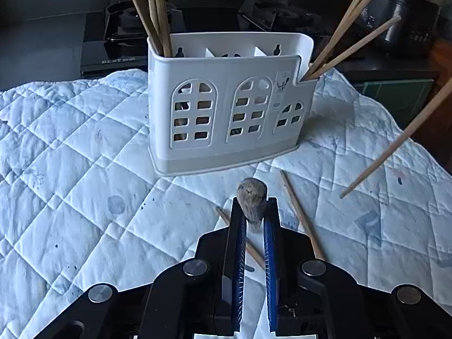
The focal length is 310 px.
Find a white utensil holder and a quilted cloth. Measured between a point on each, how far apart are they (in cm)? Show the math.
White utensil holder: at (230, 101), depth ≈ 30.6 cm
Quilted cloth: at (53, 186), depth ≈ 28.1 cm
Offset across the image ≈ 21.6 cm
Depth offset = 30.6 − 28.1 = 2.5 cm
Distance = √(offset across the image² + depth offset²) = √(21.6² + 2.5²) = 21.7 cm
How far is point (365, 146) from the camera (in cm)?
44.8
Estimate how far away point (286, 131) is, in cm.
38.2
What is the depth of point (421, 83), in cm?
96.0
